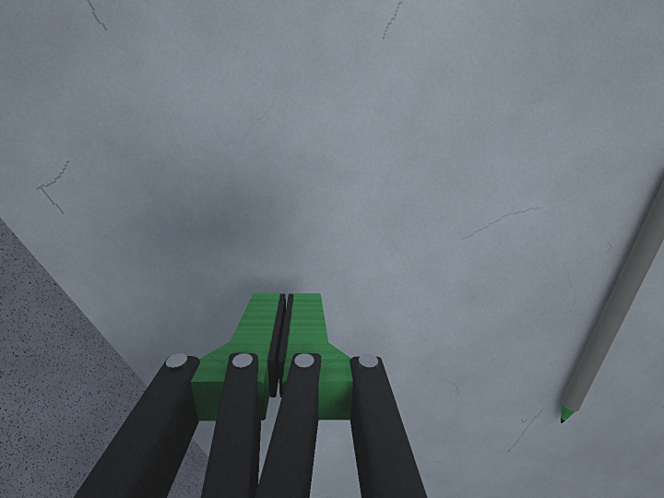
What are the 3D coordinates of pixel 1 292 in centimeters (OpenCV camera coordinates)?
(-38.5, 5.1, 40.5)

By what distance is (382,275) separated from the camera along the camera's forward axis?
0.147 meters

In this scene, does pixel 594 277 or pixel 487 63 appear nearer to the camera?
pixel 487 63

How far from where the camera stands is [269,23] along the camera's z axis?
0.367ft

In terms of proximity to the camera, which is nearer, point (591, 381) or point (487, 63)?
point (487, 63)

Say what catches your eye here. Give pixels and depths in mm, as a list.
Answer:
- pen (616,306): 146 mm

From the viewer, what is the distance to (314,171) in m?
0.130

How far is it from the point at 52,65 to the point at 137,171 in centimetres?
4.1

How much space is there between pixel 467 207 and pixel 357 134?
52 millimetres

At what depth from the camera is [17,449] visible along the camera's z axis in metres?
0.359

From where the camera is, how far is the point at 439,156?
128 mm

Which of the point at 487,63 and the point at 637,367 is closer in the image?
the point at 487,63

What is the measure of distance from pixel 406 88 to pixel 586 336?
0.452ft

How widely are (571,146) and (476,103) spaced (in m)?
0.040

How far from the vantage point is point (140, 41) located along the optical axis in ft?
0.373

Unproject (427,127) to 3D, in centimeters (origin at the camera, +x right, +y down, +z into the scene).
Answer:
(3.4, -4.3, 12.4)

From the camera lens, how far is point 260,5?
110 millimetres

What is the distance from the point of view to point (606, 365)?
0.544 ft
